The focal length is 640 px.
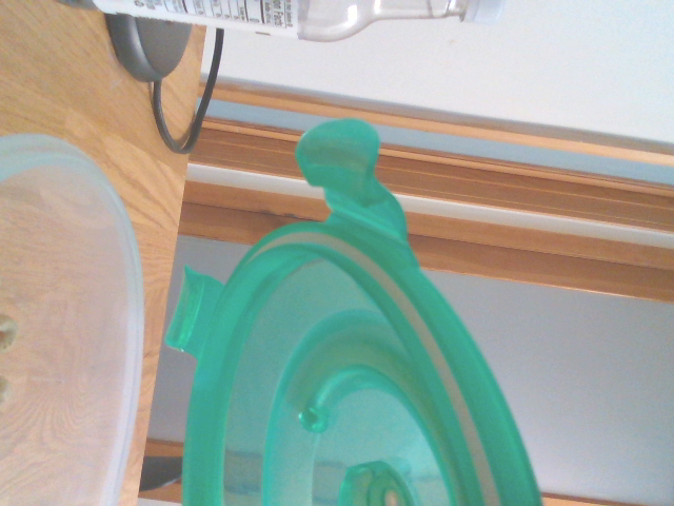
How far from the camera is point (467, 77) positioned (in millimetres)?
798

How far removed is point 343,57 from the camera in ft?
2.603

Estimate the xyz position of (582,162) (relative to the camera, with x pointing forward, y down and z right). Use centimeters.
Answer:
(156.6, -20.6, 59.4)

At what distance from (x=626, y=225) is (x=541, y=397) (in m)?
0.540

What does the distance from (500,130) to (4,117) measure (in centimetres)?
76.6

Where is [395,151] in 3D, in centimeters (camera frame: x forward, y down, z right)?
(166.5, -25.1, 14.8)

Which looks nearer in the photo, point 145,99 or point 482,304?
point 145,99

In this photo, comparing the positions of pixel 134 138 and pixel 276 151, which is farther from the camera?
pixel 276 151

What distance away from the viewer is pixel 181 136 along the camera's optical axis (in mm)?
536

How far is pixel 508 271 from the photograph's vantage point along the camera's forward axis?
184.0 cm

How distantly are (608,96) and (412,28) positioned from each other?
277mm

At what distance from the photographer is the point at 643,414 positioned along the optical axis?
5.927ft

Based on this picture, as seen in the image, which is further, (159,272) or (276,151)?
(276,151)

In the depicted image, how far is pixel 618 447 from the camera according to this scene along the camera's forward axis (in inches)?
71.16

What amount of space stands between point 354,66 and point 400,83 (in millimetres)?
70

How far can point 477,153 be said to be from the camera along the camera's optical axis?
5.326 feet

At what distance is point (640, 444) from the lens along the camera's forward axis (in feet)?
5.916

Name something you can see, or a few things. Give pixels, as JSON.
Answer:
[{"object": "lid", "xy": [354, 315]}]
